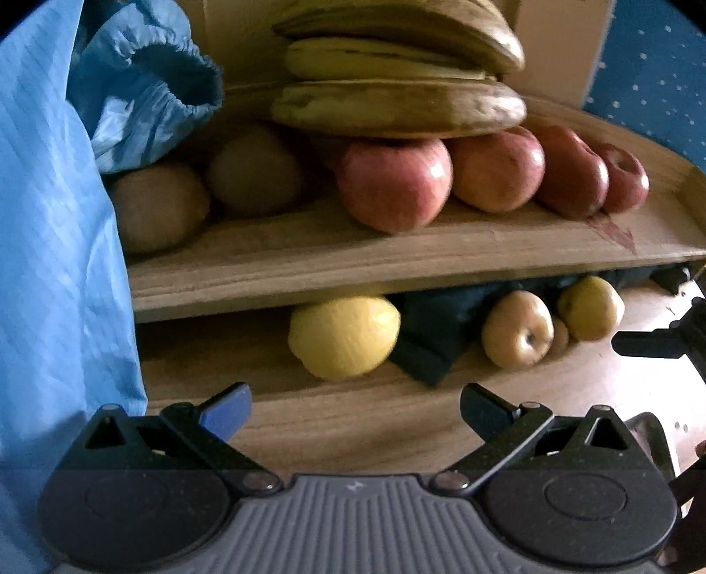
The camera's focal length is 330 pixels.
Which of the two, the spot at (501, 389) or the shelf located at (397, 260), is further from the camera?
The spot at (501, 389)

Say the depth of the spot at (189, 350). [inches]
7.9 in

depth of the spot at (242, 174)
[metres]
0.155 m

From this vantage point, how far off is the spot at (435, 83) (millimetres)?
115 mm

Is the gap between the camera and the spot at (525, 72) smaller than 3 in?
No

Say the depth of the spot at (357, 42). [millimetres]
121 mm

